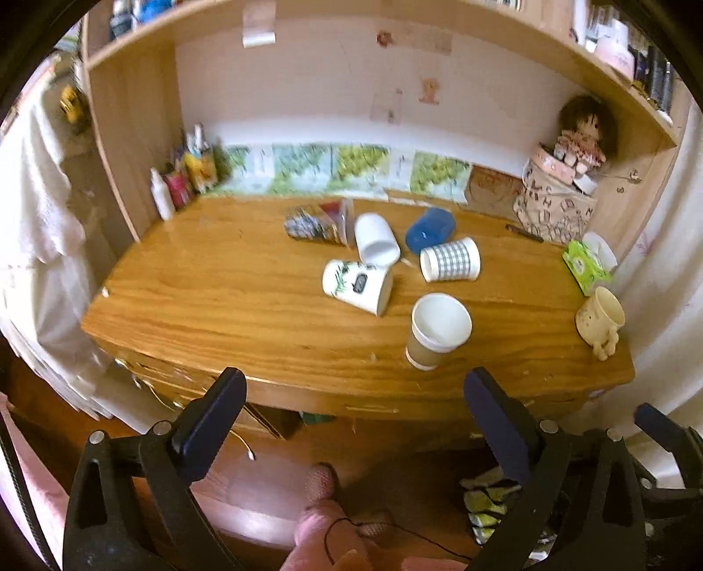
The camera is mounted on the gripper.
Depth to the plain white cup at (376, 240), please. Tell me briefly. Close to 42.0cm.
Which of pixel (397, 329) and the blue cup at (430, 229) is the camera farther from? Tell me briefly. The blue cup at (430, 229), by depth.
For my depth test, please say which of the brown-sleeved paper cup at (437, 331) and pixel (306, 339) is the farther object. Tell me briefly. Farther: pixel (306, 339)
Please tell me the depth of the white printed paper cup at (356, 285) as seen from the camera. Tell me briefly. Looks like 35.5cm.
what's the real distance the wooden desk at (220, 298) to the plain white cup at (376, 240)
Tell me briefly. About 26.6cm apart.
Tell me the distance from the camera to pixel (525, 318). Tell me briefly. Around 40.1cm.
Depth difference? pixel (378, 122) vs. pixel (561, 316). Tell me briefly. 13.8cm.
